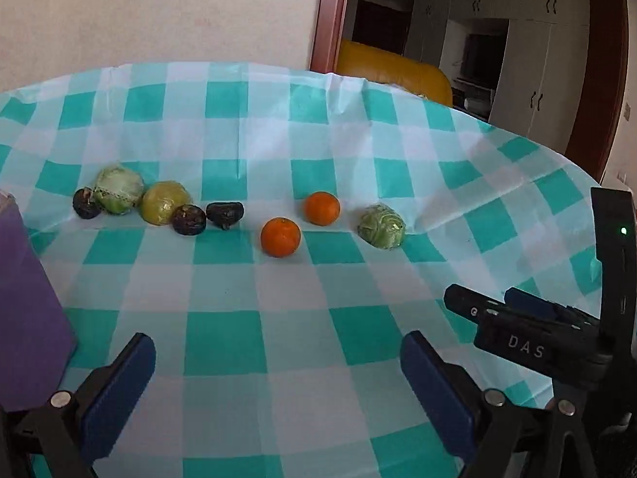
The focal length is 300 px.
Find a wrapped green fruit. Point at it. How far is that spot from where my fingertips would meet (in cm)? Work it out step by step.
Where the fingertips would meet: pixel (278, 329), depth ≈ 13.1 cm
Wrapped green fruit: pixel (381, 226), depth ≈ 31.5 cm
Ahead = object depth - fingertip depth = 31.5 - 13.1 = 18.4 cm
Right of the fingertips ≈ 11.3 cm
Down from the fingertips ≈ -6.3 cm
Distance = sqrt(ahead^2 + right^2 + down^2) = sqrt(18.4^2 + 11.3^2 + (-6.3)^2) = 22.5 cm
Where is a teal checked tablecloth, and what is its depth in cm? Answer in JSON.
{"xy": [230, 349], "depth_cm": 20.0}
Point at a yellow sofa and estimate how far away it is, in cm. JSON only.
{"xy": [390, 71], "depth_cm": 114.2}
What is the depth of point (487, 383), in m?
0.186
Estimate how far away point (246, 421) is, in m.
0.159
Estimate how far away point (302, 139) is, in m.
0.378
